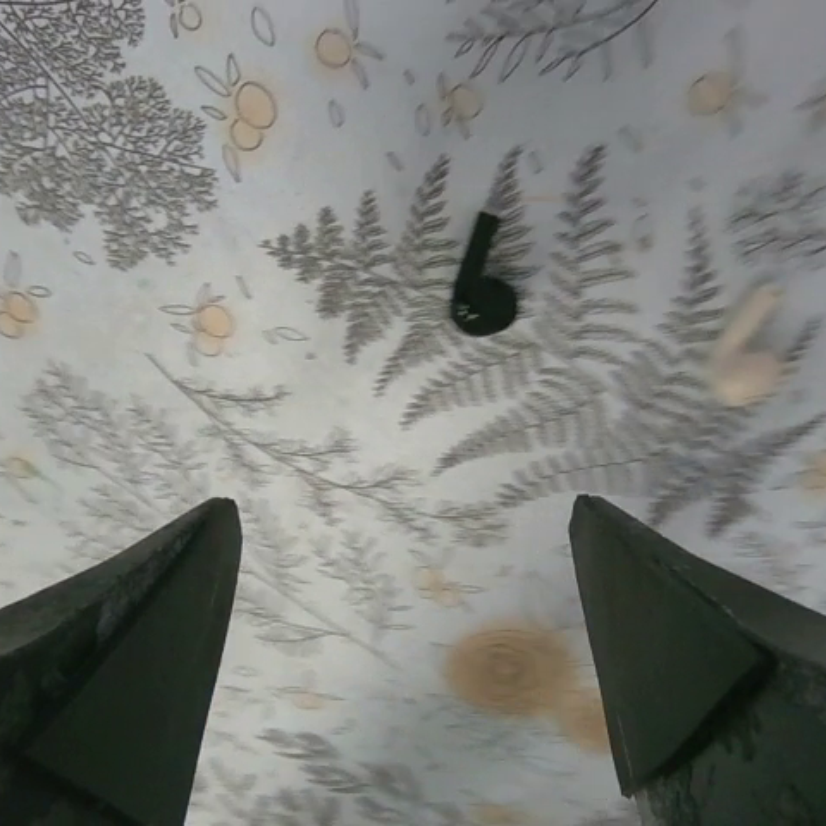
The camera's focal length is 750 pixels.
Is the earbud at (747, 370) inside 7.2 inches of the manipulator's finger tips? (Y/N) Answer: Y
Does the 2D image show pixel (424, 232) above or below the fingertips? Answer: above
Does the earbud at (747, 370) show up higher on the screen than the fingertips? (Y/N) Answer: Y
